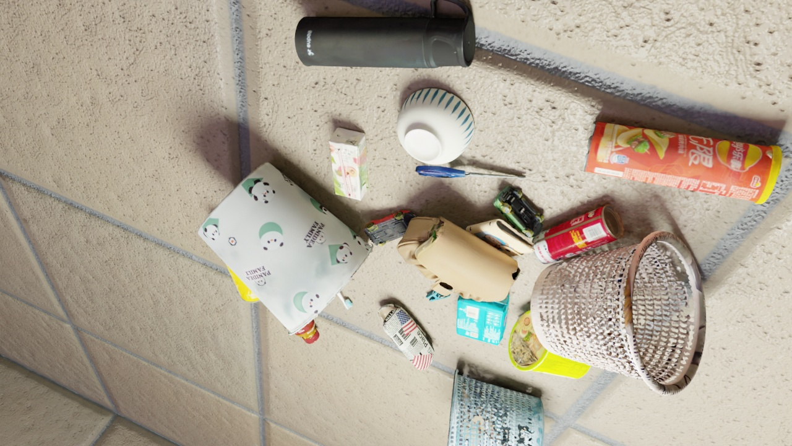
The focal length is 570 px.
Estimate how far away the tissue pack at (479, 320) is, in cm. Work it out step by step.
Opposite edges: (456, 320), (506, 320)
True size parallel to the image plane ≈ 9.6 cm
Apparent size = 506 - 456 = 50 px
Distance = focal length · true size / apparent size = 570 · 9.6 / 50 = 109.4 cm
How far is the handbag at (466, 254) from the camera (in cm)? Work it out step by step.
Opposite edges: (403, 235), (509, 293)
True size parallel to the image plane ≈ 20.5 cm
Apparent size = √((509 - 403)² + (293 - 235)²) = 121 px
Distance = focal length · true size / apparent size = 570 · 20.5 / 121 = 96.6 cm
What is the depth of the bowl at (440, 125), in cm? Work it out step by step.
Opposite edges: (396, 125), (474, 125)
True size parallel to the image plane ≈ 11.5 cm
Apparent size = 474 - 396 = 78 px
Distance = focal length · true size / apparent size = 570 · 11.5 / 78 = 84.0 cm
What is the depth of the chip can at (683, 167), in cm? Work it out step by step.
Opposite edges: (590, 139), (778, 176)
True size parallel to the image plane ≈ 24.2 cm
Apparent size = √((778 - 590)² + (176 - 139)²) = 192 px
Distance = focal length · true size / apparent size = 570 · 24.2 / 192 = 71.8 cm
